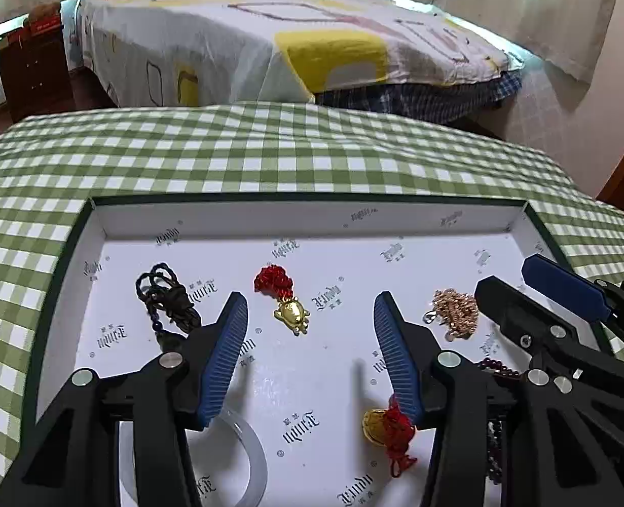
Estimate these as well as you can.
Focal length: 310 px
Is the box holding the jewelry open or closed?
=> The box is open, with its contents in view.
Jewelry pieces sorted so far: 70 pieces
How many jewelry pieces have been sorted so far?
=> So far, 70 pieces have been sorted.
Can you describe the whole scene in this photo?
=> A black gripper with blue finger pads reaches over a shallow white-lined box holding small pieces of jewelry, including cords, a chain and gold charms with red knots. The box sits on a green and white checked cloth. A bed with a white, yellow and patterned cover is in the background.
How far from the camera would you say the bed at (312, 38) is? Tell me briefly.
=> Looks like 342 mm.
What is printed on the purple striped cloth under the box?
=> The cloth under the box is not purple striped; it has a green and white checked pattern.
